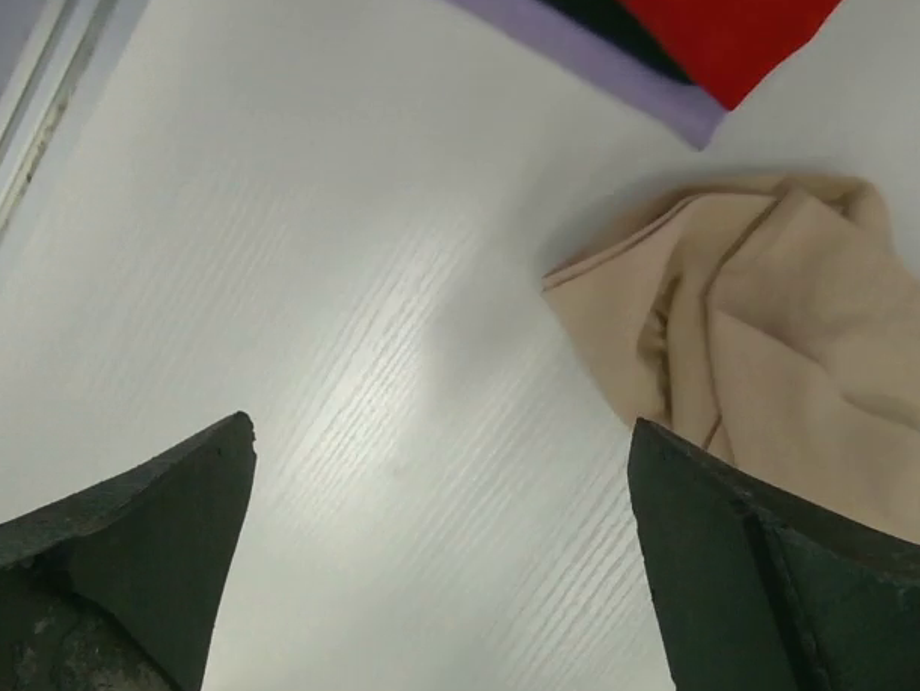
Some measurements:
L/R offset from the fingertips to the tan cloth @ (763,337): Right by 13.6 cm
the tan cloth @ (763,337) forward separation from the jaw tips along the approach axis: 9.9 cm
